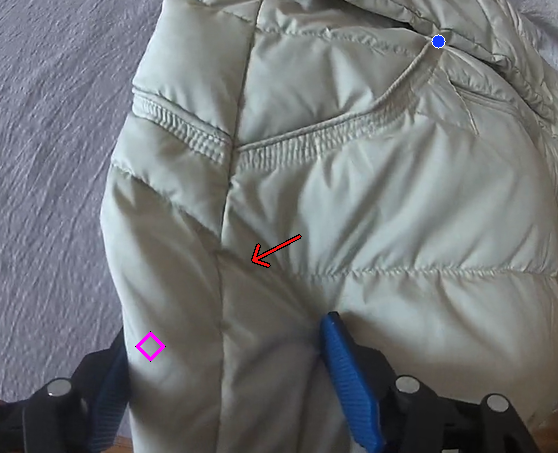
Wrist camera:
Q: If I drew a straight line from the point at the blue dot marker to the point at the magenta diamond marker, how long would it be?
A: 23.3 cm.
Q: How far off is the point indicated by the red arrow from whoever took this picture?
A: 10.3 cm.
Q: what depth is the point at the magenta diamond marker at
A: 8.3 cm.
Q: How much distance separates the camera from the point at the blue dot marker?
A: 17.9 cm.
